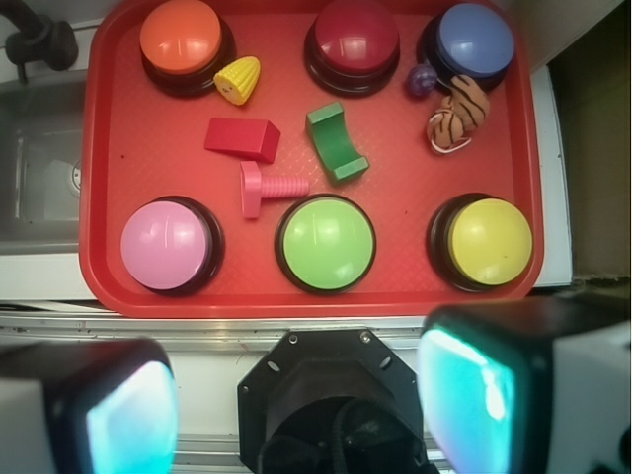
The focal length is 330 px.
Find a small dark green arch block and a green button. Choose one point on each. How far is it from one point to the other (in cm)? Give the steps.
Small dark green arch block: pixel (338, 142), depth ≈ 28.3 cm
Green button: pixel (325, 242), depth ≈ 25.8 cm
Gap across the image ≈ 8.8 cm
Depth gap = 28.3 - 25.8 = 2.5 cm
Distance = sqrt(gap across the image^2 + depth gap^2) = sqrt(8.8^2 + 2.5^2) = 9.1 cm
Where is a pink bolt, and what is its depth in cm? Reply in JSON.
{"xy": [267, 188], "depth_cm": 26.9}
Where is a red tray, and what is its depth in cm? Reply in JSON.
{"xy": [396, 206], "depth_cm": 29.2}
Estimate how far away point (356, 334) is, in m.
0.28
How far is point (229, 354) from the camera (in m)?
0.29
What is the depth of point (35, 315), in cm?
29.8
